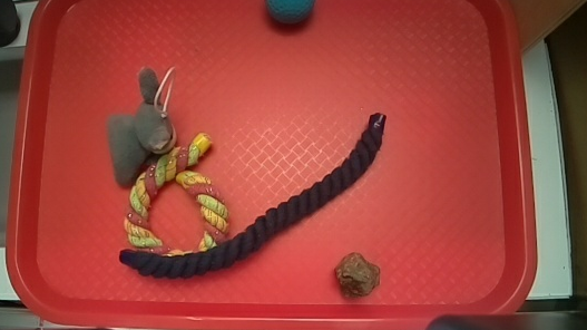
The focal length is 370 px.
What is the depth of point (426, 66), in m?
0.321
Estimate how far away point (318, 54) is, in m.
0.323
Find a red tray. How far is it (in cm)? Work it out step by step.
Location: (506, 146)
Edge pixels: (16, 147), (528, 147)
Span in pixels = 528 − 16 = 512 px
True span ≈ 43.9 cm
Distance from the camera = focal length × true span ÷ span in pixels = 370 × 43.9 ÷ 512 = 31.7 cm
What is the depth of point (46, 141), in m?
0.321
